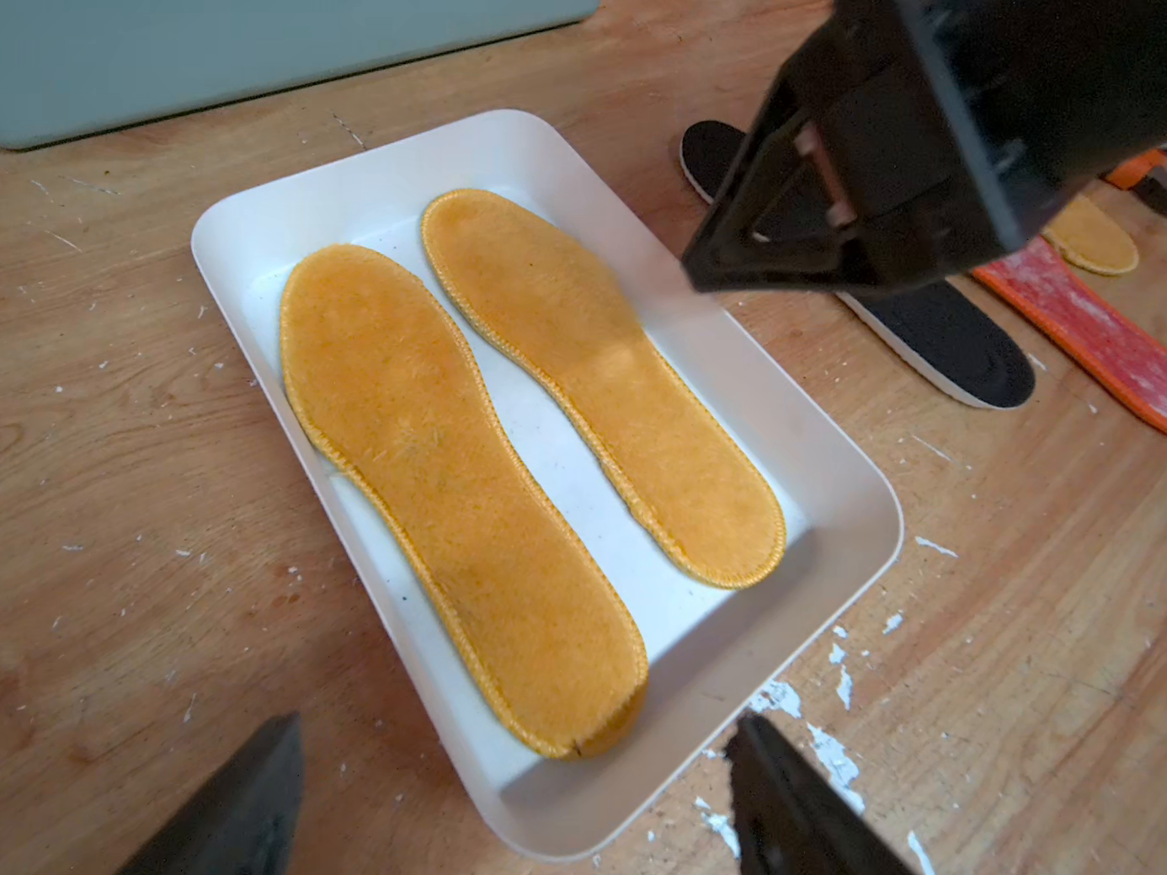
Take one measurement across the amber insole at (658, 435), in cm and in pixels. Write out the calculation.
True size ≈ 23.2 cm
Edges: (452, 192), (771, 569)
Apparent size = √((771 − 452)² + (569 − 192)²) = 494 px
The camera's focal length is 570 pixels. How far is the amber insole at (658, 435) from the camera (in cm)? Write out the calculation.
Depth = focal length × true size ÷ apparent size = 570 × 23.2 ÷ 494 = 26.8 cm
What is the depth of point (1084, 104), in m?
0.121
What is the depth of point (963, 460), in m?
0.277
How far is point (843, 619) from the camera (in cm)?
23.3
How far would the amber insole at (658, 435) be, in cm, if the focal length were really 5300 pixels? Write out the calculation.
Depth = focal length × true size ÷ apparent size = 5300 × 23.2 ÷ 494 = 248.9 cm
